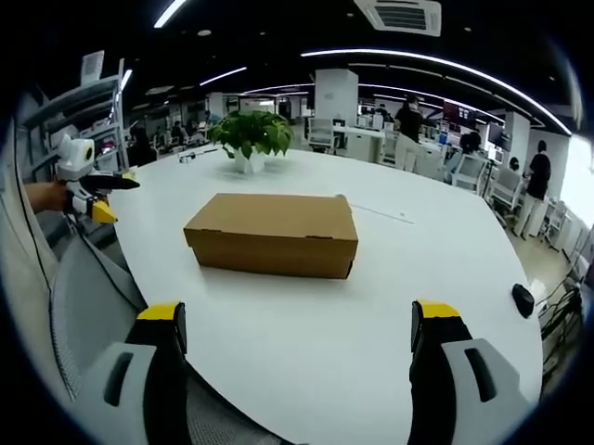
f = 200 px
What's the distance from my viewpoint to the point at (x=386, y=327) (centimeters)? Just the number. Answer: 24
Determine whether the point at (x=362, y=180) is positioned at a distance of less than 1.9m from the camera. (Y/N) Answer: Y
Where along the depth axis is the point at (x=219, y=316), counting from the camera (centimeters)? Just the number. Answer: 26
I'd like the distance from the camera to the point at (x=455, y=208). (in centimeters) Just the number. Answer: 59
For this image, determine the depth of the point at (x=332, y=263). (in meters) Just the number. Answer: 0.32
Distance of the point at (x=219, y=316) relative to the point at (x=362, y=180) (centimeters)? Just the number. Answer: 73
